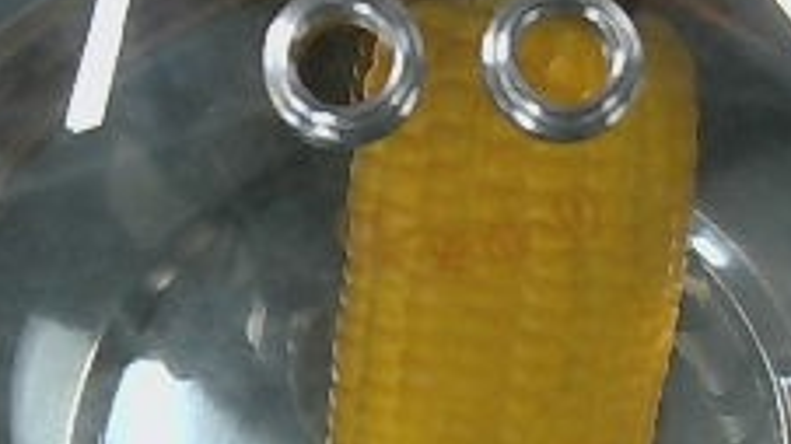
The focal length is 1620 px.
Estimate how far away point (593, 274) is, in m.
0.224
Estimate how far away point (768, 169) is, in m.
0.242
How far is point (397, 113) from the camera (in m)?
0.219
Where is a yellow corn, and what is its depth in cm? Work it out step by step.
Position in the image: (509, 260)
Edge pixels: (342, 308), (670, 338)
Span in the image = sqrt((670 - 342)**2 + (338 - 308)**2) = 329 px
True span ~ 4.8 cm
Depth = focal length * true span / span in the image = 1620 * 4.8 / 329 = 23.6 cm
